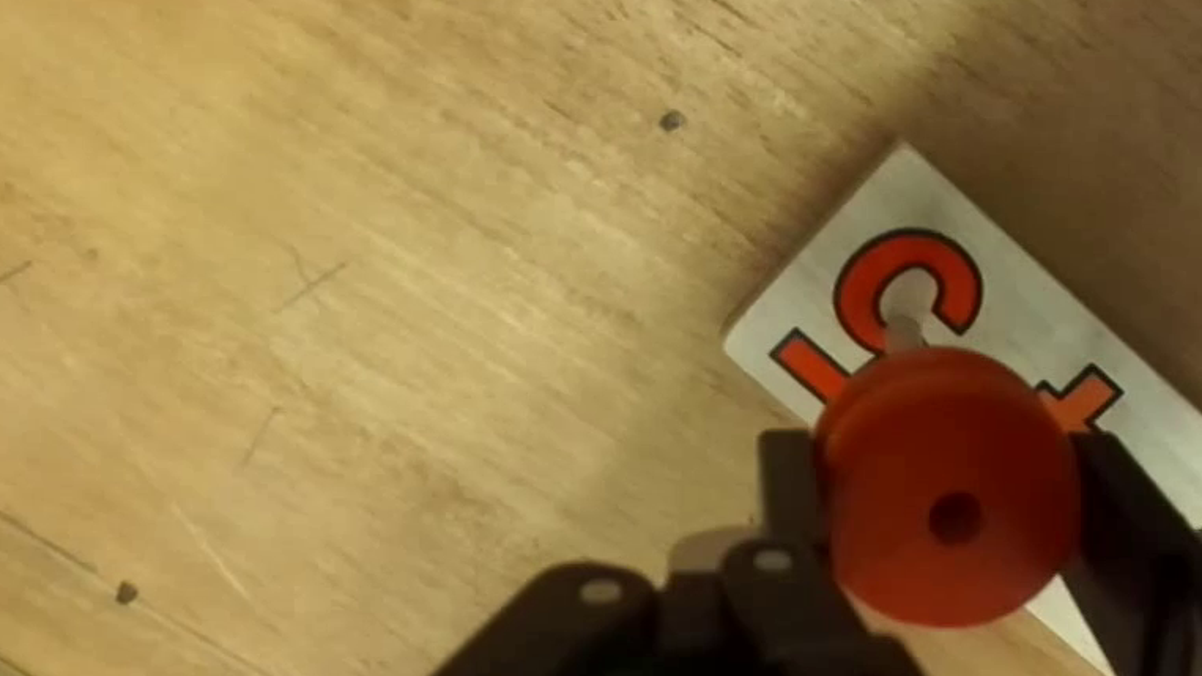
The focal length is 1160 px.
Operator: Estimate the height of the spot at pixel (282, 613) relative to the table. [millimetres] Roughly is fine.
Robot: 0 millimeters.
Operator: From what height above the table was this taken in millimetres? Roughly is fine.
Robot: 224 millimeters.
